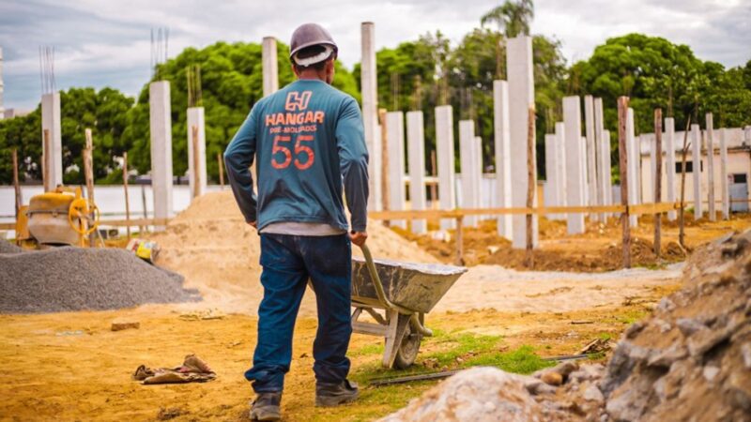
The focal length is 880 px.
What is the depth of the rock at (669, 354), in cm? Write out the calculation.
Edges: (646, 363), (687, 352)
True span: about 17.1 cm
Span in the image = sqrt((687 - 646)^2 + (363 - 352)^2) = 42 px
Depth = focal length * true span / span in the image = 880 * 17.1 / 42 = 358.3 cm
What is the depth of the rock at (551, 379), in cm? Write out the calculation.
Edges: (540, 376), (563, 380)
True span: about 10.6 cm
Span in the image = sqrt((563 - 540)^2 + (380 - 376)^2) = 23 px
Depth = focal length * true span / span in the image = 880 * 10.6 / 23 = 405.6 cm
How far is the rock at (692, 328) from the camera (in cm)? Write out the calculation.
Edges: (676, 325), (705, 325)
True span: about 11.7 cm
Span in the image = 705 - 676 = 29 px
Depth = focal length * true span / span in the image = 880 * 11.7 / 29 = 355.0 cm
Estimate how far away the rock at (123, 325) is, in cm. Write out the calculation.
Edges: (110, 327), (140, 323)
True span: about 35.0 cm
Span in the image = sqrt((140 - 110)^2 + (327 - 323)^2) = 30 px
Depth = focal length * true span / span in the image = 880 * 35.0 / 30 = 1026.7 cm
